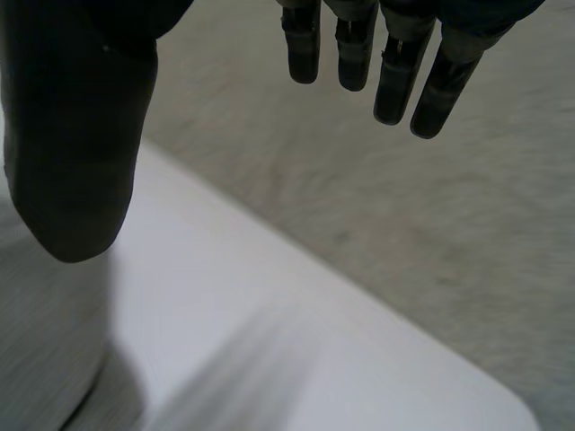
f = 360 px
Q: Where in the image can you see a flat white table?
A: (269, 349)
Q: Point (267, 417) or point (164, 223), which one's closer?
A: point (267, 417)
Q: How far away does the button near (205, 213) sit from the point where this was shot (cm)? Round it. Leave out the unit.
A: No button in this image.
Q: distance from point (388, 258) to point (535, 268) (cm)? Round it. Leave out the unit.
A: 24
